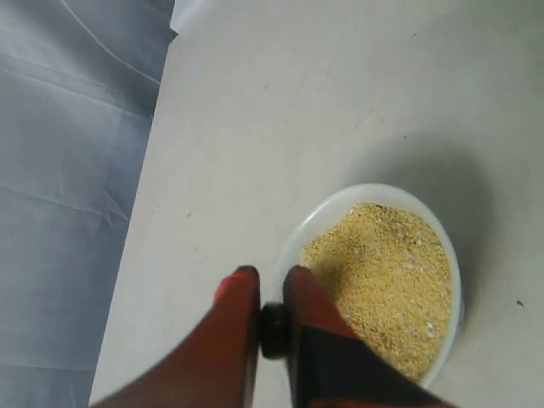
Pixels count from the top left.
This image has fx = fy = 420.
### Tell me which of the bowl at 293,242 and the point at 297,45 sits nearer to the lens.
The nearer one is the bowl at 293,242.

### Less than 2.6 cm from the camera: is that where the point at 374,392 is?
no

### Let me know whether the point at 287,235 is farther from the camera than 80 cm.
no

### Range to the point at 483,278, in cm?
Somewhere near 23.3 cm.

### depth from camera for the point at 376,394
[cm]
6.2 cm, roughly.

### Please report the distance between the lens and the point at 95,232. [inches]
Close to 28.4 in.

